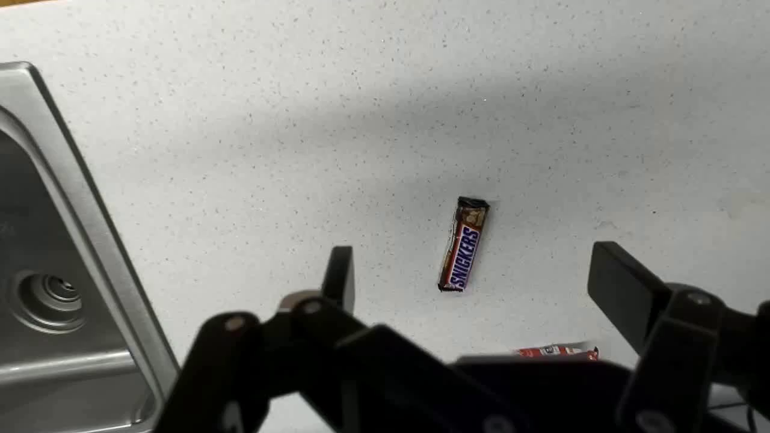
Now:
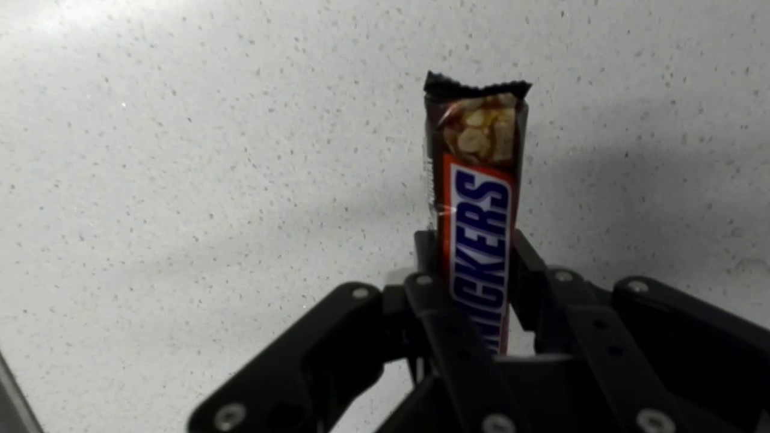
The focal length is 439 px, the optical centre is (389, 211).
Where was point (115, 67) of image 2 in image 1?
[257, 107]
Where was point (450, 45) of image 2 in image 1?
[462, 106]
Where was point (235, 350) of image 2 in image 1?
[312, 280]
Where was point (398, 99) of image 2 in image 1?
[430, 134]
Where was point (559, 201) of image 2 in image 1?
[513, 191]
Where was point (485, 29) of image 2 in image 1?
[481, 99]
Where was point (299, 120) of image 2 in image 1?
[371, 143]
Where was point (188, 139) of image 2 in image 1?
[299, 152]
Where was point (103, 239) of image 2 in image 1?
[232, 212]
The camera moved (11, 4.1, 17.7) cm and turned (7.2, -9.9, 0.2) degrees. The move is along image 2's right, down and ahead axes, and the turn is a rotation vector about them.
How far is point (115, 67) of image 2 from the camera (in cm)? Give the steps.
Match in image 1: (257, 107)
Lens distortion: small
With the camera's turn undone = (257, 107) rotated by (-7.2, 9.9, -0.2) degrees = (338, 167)
Disparity in x = 338 − 115 = 223 px
Pixels from centre = 338 − 389 = -51 px
Depth = (focal length × move right − pixels from centre × move ahead) ÷ disparity = (439 × 11 − (-51) × 17.7) ÷ 223 = (4829 − (-902.7)) ÷ 223 = 5731.7 ÷ 223 = 25.7 cm
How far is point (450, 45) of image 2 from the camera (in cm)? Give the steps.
Match in image 1: (462, 106)
Lens distortion: small
With the camera's turn undone = (462, 106) rotated by (-7.2, 9.9, -0.2) degrees = (540, 159)
Disparity in y = 159 − 45 = 114 px
Pixels from centre = 159 − 211 = -52 px
Depth = (focal length × move down − pixels from centre × move ahead) ÷ disparity = (439 × 4.1 − (-52) × 17.7) ÷ 114 = (1799.9 − (-920.4)) ÷ 114 = 2720.3 ÷ 114 = 23.9 cm
